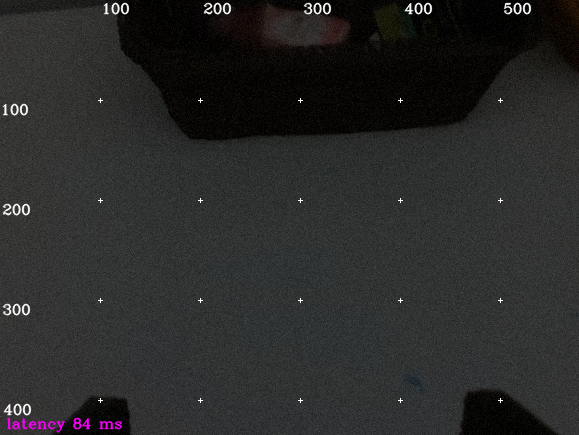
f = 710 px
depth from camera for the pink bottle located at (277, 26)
~58.6 centimeters
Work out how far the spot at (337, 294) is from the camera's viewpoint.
~48.3 centimeters
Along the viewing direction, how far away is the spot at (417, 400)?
~43.8 centimeters
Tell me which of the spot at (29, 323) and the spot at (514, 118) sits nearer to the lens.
The spot at (29, 323)
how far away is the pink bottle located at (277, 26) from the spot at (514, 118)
~20.6 centimeters
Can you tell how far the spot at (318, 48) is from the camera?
~48.3 centimeters
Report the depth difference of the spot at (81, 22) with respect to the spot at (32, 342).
~18.5 centimeters
